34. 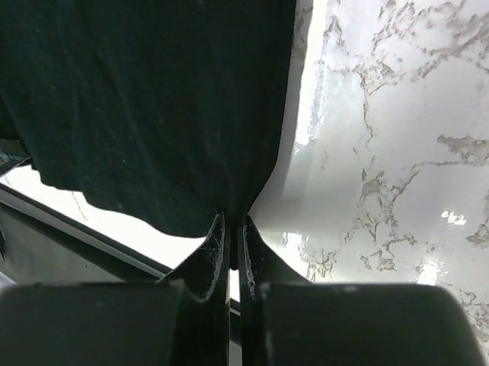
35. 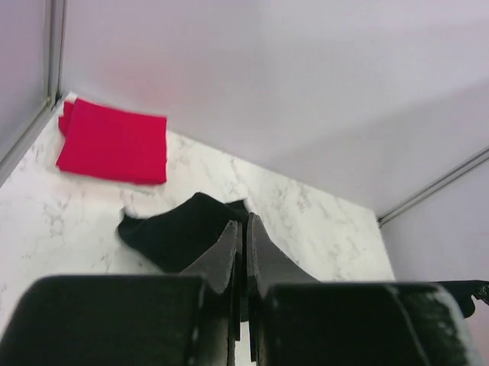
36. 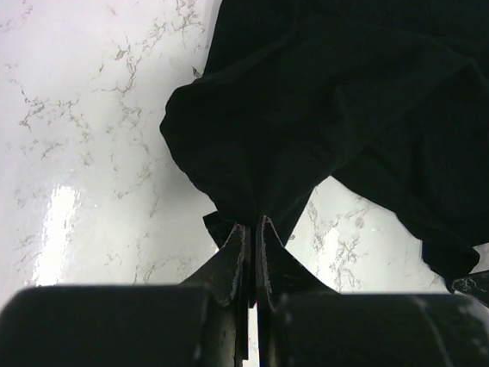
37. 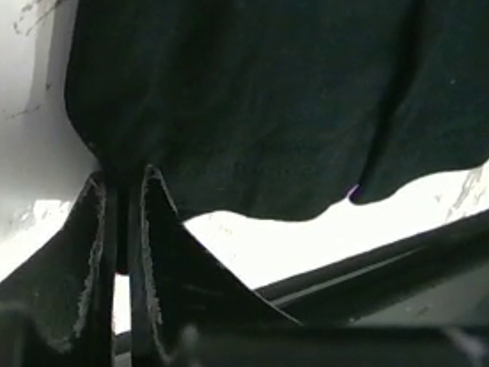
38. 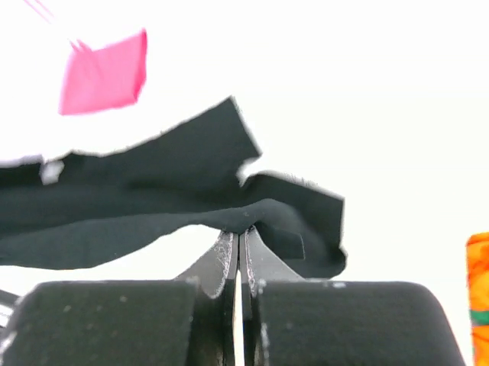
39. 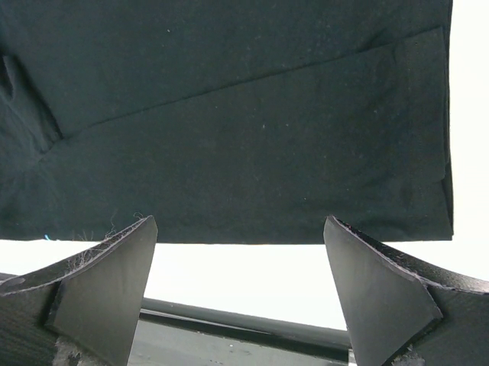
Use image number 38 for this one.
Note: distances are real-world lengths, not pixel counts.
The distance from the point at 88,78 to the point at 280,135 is 51.2 centimeters.
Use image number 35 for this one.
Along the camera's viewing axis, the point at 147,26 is 66.0 centimeters out.
